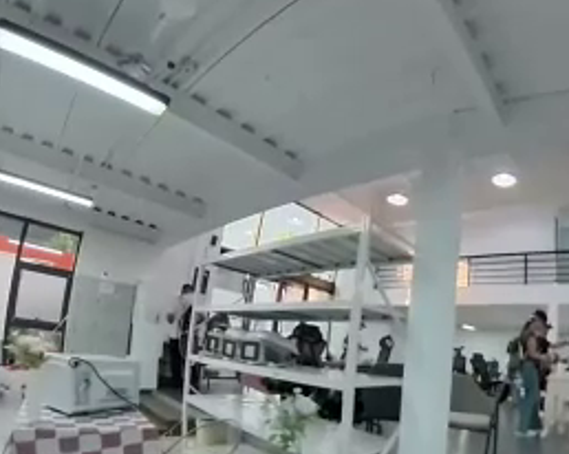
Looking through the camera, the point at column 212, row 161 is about 3.74 m away.
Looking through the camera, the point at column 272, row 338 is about 2.44 m away.
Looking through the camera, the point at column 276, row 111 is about 2.77 m away.
